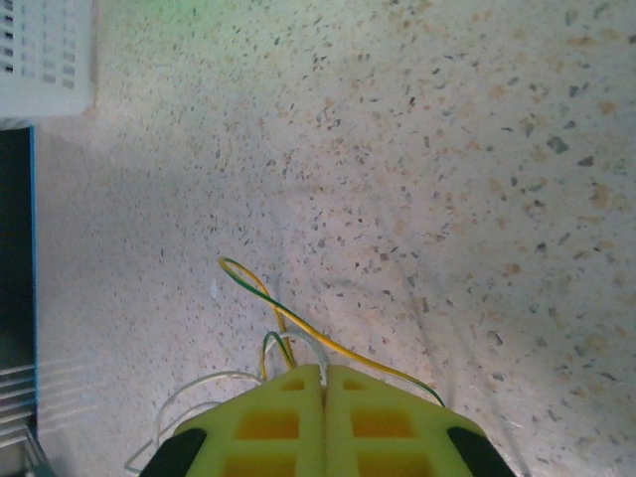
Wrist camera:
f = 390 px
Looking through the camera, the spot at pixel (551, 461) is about 0.096 m away.
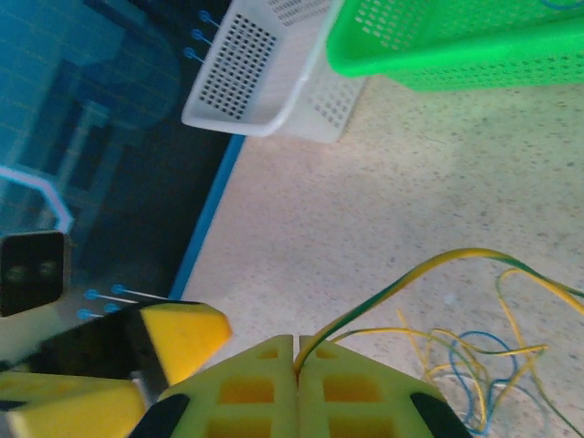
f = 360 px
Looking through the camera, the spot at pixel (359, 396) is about 0.072 m away.
